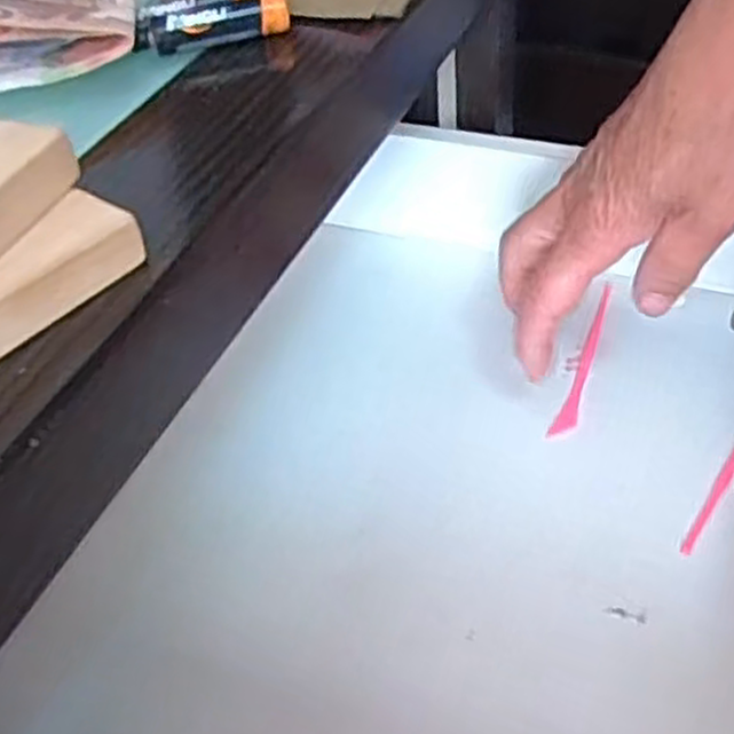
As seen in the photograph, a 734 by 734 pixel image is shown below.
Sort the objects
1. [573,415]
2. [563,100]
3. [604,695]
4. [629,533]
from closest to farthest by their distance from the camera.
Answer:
[604,695] → [629,533] → [573,415] → [563,100]

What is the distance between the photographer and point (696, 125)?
302 mm

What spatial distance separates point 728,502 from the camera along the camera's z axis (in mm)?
359

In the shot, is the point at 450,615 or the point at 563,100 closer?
the point at 450,615

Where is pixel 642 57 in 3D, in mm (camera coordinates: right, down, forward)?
(243, -272, 779)

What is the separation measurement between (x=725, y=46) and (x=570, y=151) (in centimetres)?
14.8

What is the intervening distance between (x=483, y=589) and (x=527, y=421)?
0.090 m

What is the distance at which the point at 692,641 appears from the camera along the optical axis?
0.320 m

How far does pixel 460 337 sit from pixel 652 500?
13.0cm

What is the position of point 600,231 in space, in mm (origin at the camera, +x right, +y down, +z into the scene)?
(88, -51, 336)

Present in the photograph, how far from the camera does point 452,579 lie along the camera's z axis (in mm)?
348

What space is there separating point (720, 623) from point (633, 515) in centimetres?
5.4

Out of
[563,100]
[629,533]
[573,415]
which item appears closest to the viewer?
[629,533]

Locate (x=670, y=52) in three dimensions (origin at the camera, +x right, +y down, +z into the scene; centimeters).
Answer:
(10.9, -11.3, 31.6)

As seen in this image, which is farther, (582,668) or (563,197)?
(563,197)

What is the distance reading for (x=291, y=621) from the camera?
13.43 inches

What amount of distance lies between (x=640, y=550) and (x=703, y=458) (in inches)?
2.21

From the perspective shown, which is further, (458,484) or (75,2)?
(458,484)

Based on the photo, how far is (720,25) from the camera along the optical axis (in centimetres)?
29.4

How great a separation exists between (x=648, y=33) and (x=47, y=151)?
0.669 metres

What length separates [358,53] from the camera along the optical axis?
0.338 m

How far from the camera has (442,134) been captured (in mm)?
462

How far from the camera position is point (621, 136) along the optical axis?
32.9cm
